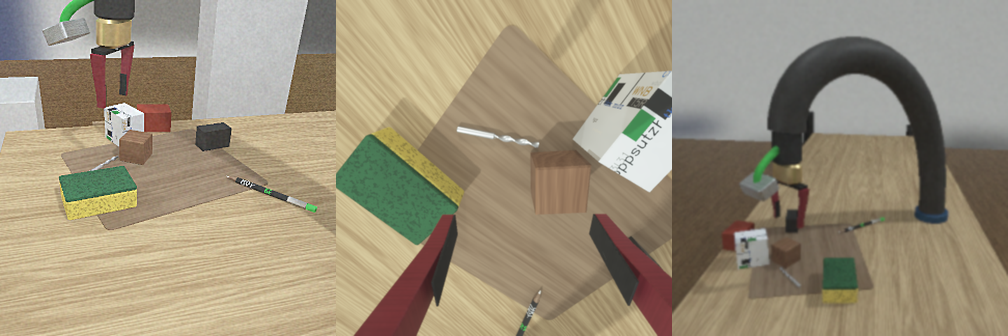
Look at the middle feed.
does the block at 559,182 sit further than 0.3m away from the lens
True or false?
False.

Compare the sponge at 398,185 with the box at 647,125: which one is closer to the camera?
The box.

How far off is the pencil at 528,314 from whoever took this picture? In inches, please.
Approximately 11.1in.

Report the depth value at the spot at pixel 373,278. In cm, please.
Approximately 27.6cm.

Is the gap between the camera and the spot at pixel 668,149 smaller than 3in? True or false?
False.

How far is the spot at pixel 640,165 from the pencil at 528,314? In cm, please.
Approximately 24.9cm.

